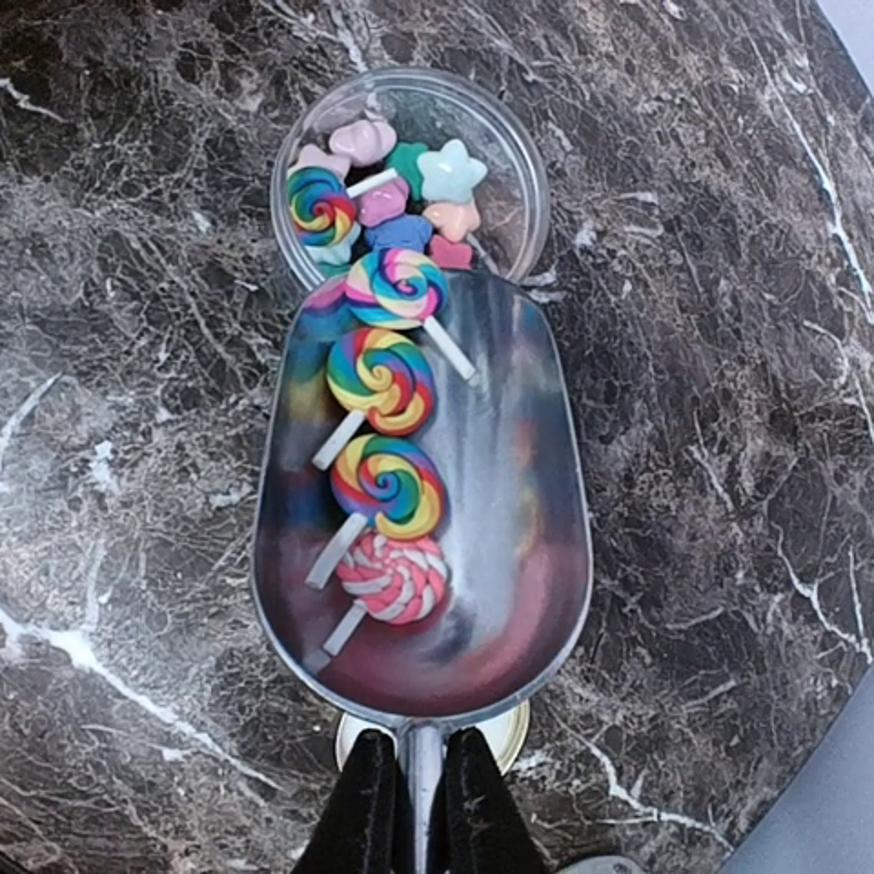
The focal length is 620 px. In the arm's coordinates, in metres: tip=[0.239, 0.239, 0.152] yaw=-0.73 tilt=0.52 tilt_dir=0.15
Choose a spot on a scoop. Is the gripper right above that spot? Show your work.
Scoop: at (426, 678)
Where the gripper would land: (289, 561)
Offset right in the image ≈ 0.003 m
Offset up in the image ≈ 0.013 m (measured parallel to the ground, though from here the point appears below the landing spot)
Image right, in the arm's axes = (cos(yaw), sin(yaw)) = (cos(-0.73), sin(-0.73)) = (0.745, -0.667)
Image up, in the arm's axes = (-sin(yaw), cos(yaw)) = (0.667, 0.745)
Move = offset right * image right + offset up * image up = 0.003 * (0.745, -0.667) + 0.013 * (0.667, 0.745) = (0.011, 0.008) m
Goal = tip + move = (0.239, 0.239) + (0.011, 0.008) = (0.250, 0.247) m
Distance to move = sqrt(0.011^2 + 0.008^2) = 0.014 m
Lined up (within 0.02 m)? 0.014 < 0.02, so yes
